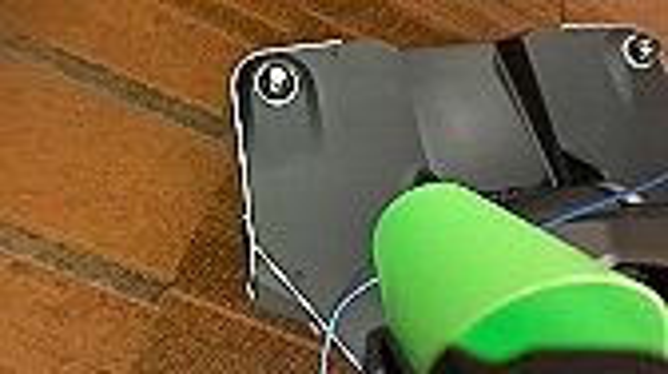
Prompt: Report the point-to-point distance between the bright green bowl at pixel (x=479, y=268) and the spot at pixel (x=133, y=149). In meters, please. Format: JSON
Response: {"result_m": 0.697}

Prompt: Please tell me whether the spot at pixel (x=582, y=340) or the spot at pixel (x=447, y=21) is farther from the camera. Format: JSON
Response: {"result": "spot at pixel (x=447, y=21)"}

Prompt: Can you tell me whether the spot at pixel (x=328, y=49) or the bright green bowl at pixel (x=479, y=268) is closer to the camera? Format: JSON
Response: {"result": "bright green bowl at pixel (x=479, y=268)"}

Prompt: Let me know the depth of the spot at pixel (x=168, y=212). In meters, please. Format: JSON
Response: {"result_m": 0.662}

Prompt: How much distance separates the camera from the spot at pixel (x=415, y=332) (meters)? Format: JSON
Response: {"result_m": 0.114}

